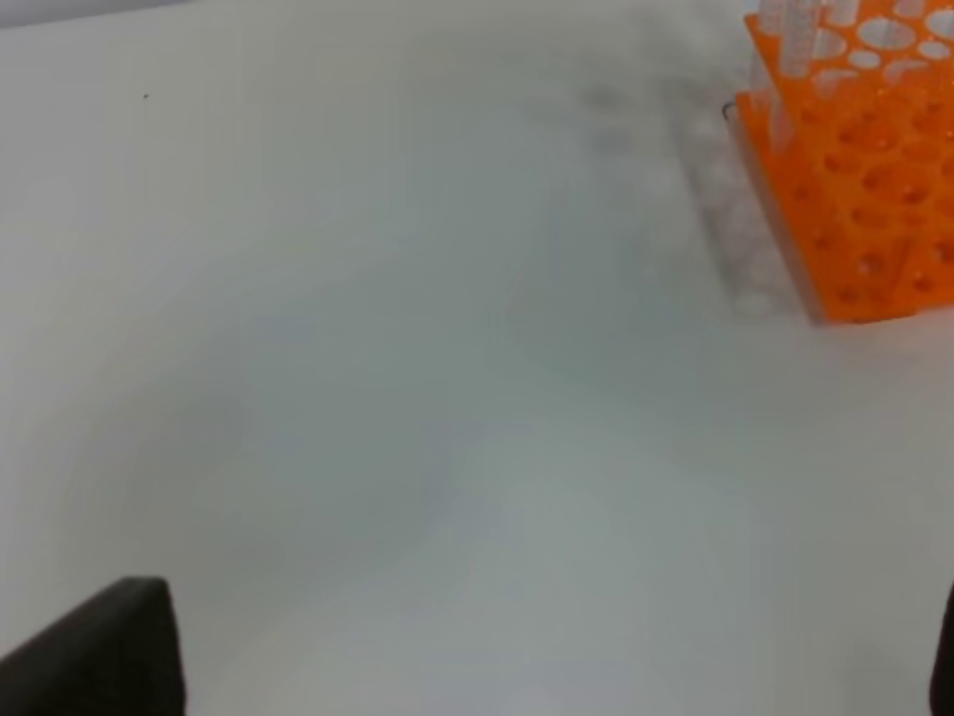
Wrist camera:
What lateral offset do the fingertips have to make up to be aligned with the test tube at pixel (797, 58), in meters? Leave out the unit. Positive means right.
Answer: 0.114
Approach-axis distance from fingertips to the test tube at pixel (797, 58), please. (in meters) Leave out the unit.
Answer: 0.362
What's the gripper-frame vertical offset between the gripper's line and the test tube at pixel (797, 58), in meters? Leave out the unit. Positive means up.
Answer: 0.041
